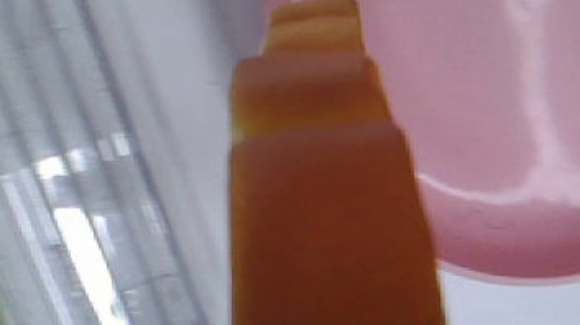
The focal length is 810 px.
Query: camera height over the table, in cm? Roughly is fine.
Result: 29 cm
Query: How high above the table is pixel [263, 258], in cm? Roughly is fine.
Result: 23 cm
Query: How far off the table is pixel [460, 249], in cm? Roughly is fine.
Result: 2 cm
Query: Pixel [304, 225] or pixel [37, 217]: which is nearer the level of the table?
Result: pixel [37, 217]
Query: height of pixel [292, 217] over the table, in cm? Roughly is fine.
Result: 22 cm
